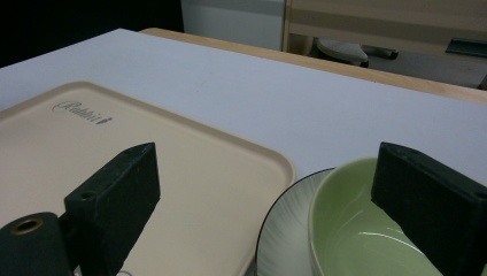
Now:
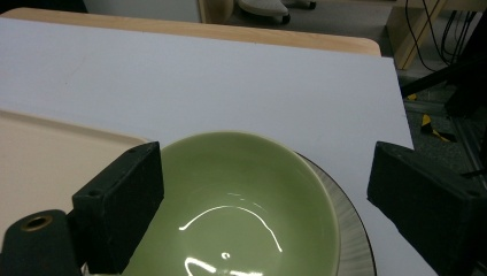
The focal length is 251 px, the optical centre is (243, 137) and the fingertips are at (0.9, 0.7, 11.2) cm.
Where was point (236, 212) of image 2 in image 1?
[383, 240]
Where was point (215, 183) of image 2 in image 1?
[371, 207]
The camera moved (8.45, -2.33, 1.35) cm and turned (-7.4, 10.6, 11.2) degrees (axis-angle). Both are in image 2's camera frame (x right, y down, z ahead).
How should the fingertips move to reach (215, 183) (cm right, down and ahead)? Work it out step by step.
In image 1: (371, 207)
Lens distortion: small
With the camera's turn undone = (371, 207) rotated by (7.4, -10.6, -11.2) degrees = (322, 150)
Parallax in x = 322 - 215 = 107 px
Pixels from centre = 322 - 243 = 79 px
Depth = (focal length * move right - pixels from centre * move ahead) / parallax = (251 * 8.45 - 79 * 1.35) / 107 = (2120.95 - 106.65) / 107 = 2014.3 / 107 = 18.8 cm
Right of the camera = (x - centre x) * depth / focal length = (215 - 243) * 18.8 / 251 = -2.1 cm
Down from the camera = (y - centre y) * depth / focal length = (183 - 137) * 18.8 / 251 = 3.4 cm
From the fingertips = (right, down, depth) - fingertips = (-2.1, 3.4, 18.8) - (0.9, 0.7, 11.2) = (-3.0, 2.7, 7.6) cm
Between the fingers? no
